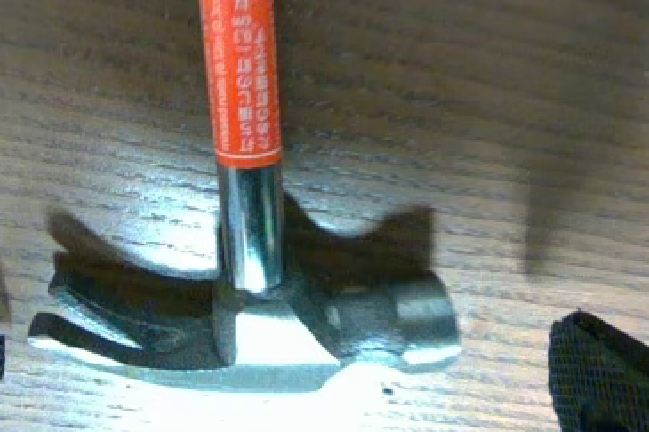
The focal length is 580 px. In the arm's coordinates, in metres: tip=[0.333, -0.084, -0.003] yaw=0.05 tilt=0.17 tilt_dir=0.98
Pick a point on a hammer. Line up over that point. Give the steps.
Hammer: at (280, 331)
Going straight down, the gripper lands at: (272, 340)
Offset right in the image: about 0.001 m
Offset up in the image: about 0.005 m
Image right, in the arm's axes = (cos(yaw), sin(yaw)) = (cos(0.05), sin(0.05)) = (0.999, 0.050)
Image up, in the arm's axes = (-sin(yaw), cos(yaw)) = (-0.050, 0.999)
Move = offset right * image right + offset up * image up = 0.001 * (0.999, 0.050) + 0.005 * (-0.050, 0.999) = (0.001, 0.005) m
Goal = tip + move = (0.333, -0.084) + (0.001, 0.005) = (0.334, -0.079) m
Length of the move = sqrt(0.001^2 + 0.005^2) = 0.005 m
Lined up already (within 0.02 m)? 0.005 < 0.02, so yes
